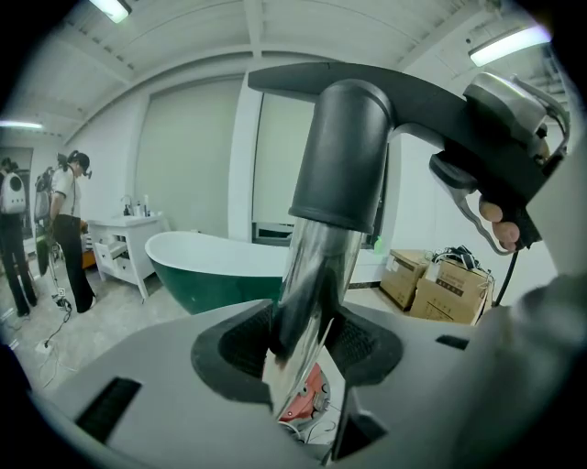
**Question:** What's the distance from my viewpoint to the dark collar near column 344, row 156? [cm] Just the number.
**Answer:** 6.7

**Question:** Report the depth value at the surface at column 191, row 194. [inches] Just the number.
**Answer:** 52.1

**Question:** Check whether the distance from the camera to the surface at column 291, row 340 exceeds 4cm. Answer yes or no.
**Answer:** Yes

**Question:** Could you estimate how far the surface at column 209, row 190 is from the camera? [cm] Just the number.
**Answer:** 134.4

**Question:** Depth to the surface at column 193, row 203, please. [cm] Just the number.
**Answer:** 134.7

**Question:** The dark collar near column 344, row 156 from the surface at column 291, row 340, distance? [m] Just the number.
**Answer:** 0.126

